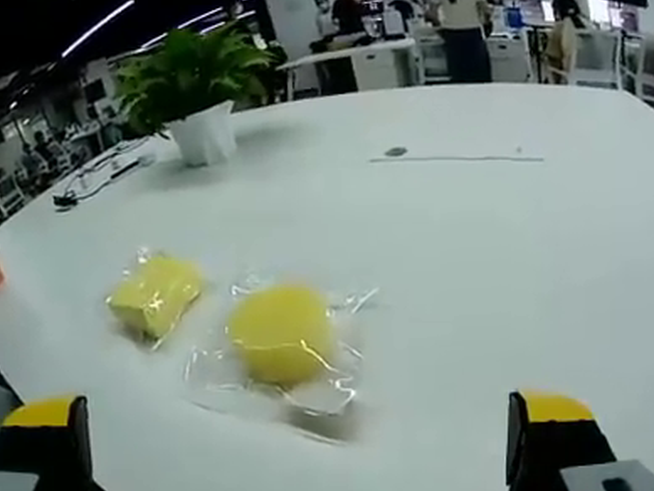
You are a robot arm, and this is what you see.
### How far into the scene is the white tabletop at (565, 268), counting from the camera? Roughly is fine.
It's about 28 centimetres away.

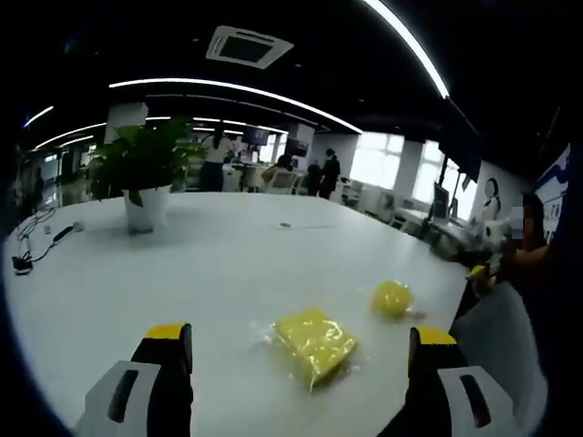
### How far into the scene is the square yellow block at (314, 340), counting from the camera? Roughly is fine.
It's about 20 centimetres away.

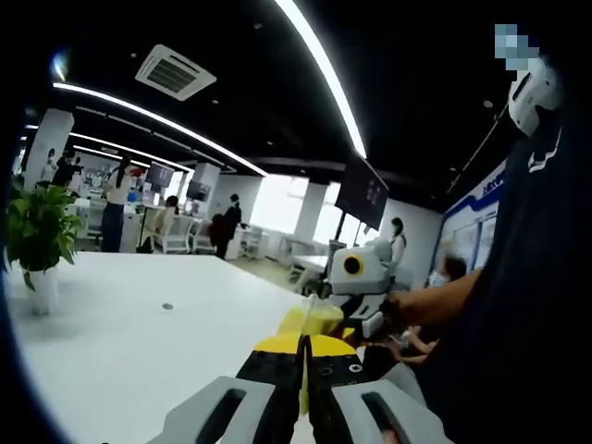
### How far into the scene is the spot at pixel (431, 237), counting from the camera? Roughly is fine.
It's about 348 centimetres away.

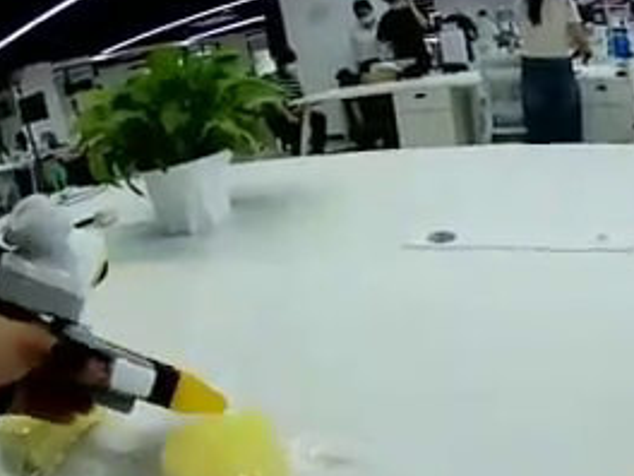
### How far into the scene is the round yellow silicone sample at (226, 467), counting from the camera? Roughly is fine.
It's about 26 centimetres away.

